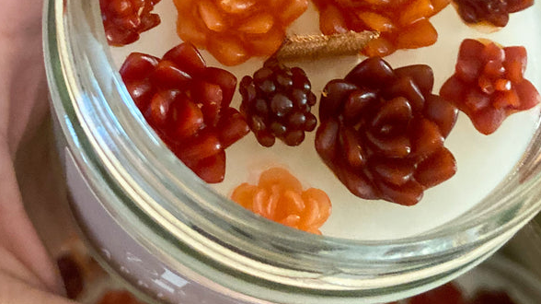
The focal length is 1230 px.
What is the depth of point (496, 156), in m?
0.182
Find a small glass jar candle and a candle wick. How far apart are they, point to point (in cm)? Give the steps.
Small glass jar candle: pixel (351, 11), depth: about 17.5 cm
Candle wick: pixel (324, 45), depth: about 16.9 cm
Offset across the image: about 0.6 cm
Depth offset = 17.5 - 16.9 = 0.6 cm
Distance = sqrt(offset across the image^2 + depth offset^2) = sqrt(0.6^2 + 0.6^2) = 0.8 cm
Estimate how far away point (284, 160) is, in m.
0.176
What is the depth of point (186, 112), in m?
0.161
